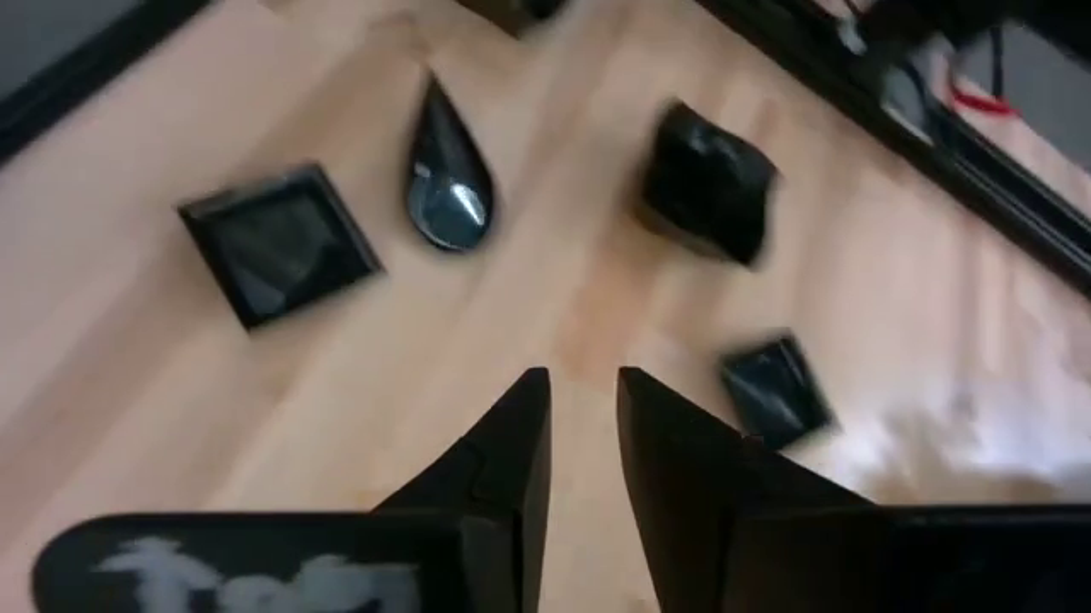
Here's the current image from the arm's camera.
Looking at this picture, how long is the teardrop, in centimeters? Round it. Approximately 8 centimetres
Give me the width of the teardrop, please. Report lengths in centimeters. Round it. Approximately 4 centimetres
